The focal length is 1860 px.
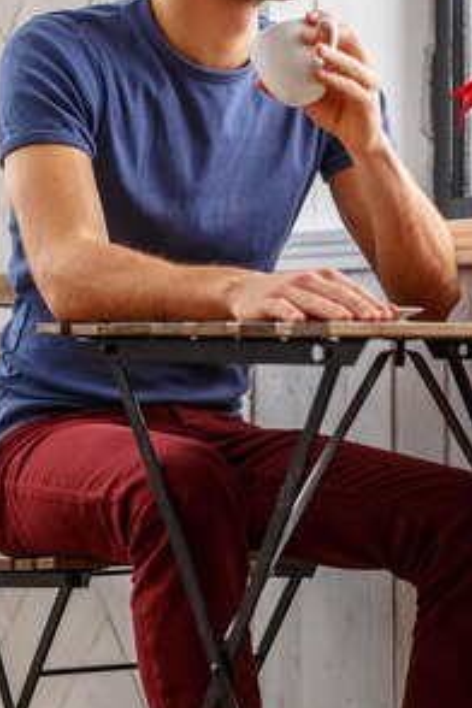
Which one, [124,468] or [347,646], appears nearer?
[124,468]

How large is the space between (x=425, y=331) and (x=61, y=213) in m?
0.55

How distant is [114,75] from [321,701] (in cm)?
97

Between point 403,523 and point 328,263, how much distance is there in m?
0.64

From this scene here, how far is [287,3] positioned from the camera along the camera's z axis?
283 centimetres

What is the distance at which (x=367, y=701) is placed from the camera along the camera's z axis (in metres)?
2.62

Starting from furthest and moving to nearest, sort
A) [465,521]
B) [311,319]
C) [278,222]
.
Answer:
[278,222]
[465,521]
[311,319]

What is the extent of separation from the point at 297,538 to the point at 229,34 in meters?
0.68

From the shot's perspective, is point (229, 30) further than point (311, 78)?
Yes

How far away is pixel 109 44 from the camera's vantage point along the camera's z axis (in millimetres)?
2376

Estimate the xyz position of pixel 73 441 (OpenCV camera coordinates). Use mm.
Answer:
(-190, 102, 2190)

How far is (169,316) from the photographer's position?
1961mm

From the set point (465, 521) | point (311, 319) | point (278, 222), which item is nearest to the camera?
point (311, 319)

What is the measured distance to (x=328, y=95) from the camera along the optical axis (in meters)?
2.20

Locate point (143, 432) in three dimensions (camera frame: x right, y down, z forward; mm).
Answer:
(-94, 79, 1893)

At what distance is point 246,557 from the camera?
6.66ft

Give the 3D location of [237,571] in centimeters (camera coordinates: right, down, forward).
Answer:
(0, 23, 197)

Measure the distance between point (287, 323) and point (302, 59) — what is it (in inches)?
18.7

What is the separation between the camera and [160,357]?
1878 millimetres

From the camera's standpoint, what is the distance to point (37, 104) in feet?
7.31

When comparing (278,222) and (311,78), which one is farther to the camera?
(278,222)

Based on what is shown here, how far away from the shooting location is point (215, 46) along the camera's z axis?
8.01 ft

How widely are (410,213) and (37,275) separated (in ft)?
1.55
